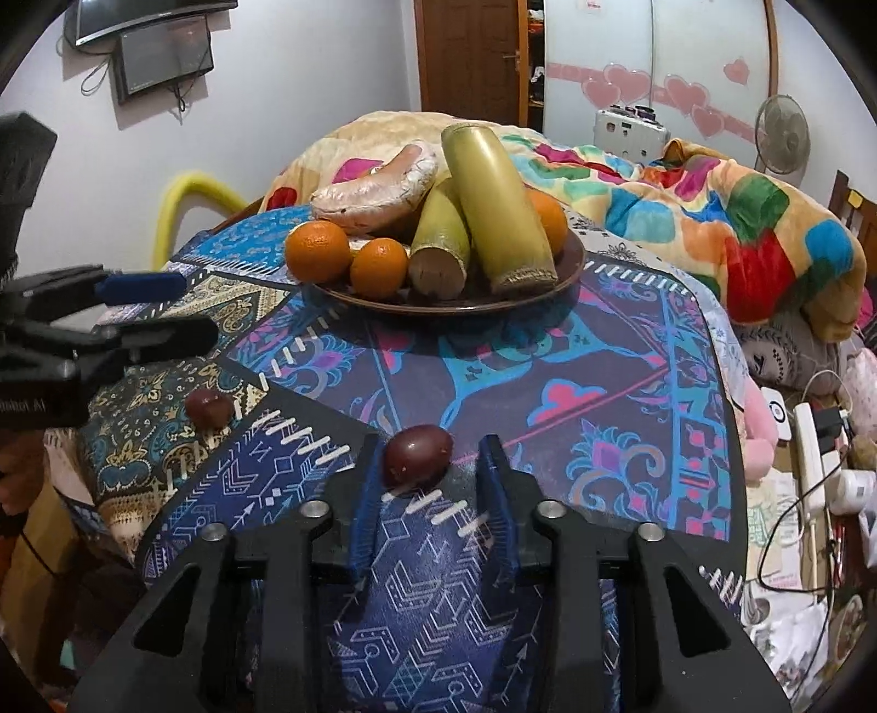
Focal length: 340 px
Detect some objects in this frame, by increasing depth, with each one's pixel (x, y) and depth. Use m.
green bamboo-like stalk: [510, 242], 0.151 m
orange fruit: [315, 251], 0.162 m
green bamboo-like stalk: [438, 262], 0.162 m
orange fruit: [379, 270], 0.163 m
brown plate: [476, 298], 0.174 m
orange fruit: [552, 217], 0.188 m
yellow foam tube: [203, 184], 0.955 m

